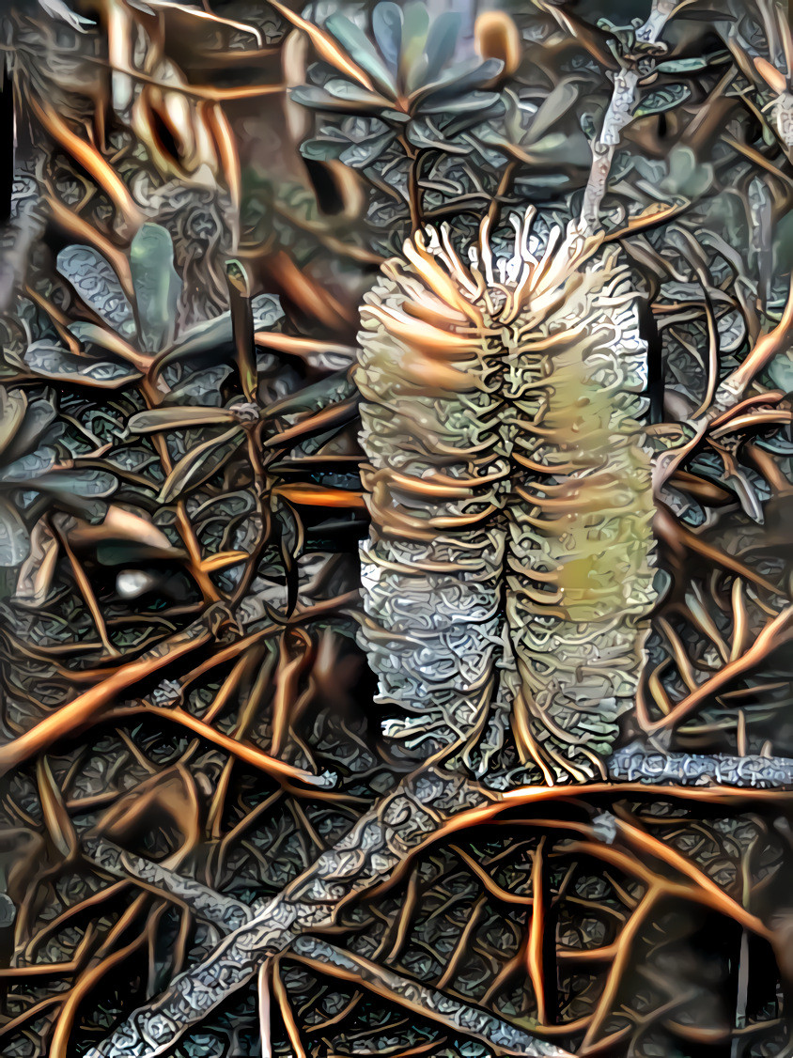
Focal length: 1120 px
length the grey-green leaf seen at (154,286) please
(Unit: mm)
Roughly 28 millimeters at its longest.
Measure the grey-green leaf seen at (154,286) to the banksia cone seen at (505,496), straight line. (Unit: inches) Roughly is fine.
Roughly 4 inches.
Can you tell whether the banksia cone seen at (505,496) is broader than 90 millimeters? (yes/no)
no
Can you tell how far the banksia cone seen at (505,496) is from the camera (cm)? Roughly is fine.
The depth is 25 centimeters.
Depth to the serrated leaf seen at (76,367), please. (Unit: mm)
Close to 247 millimeters.
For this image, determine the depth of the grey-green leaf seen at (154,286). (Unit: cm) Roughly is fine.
Somewhere near 25 centimeters.
